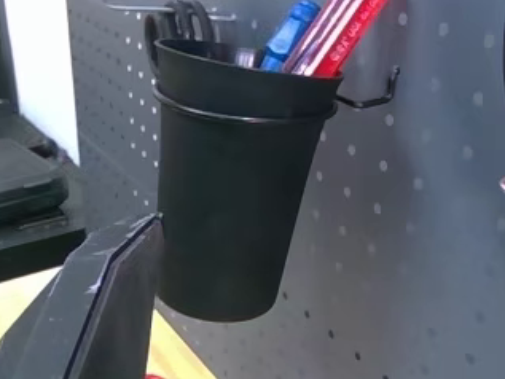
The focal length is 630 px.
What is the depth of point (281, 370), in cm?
43.5
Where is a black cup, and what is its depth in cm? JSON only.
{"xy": [242, 128], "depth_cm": 25.7}
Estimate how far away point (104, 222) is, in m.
0.674
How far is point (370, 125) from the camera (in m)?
0.320
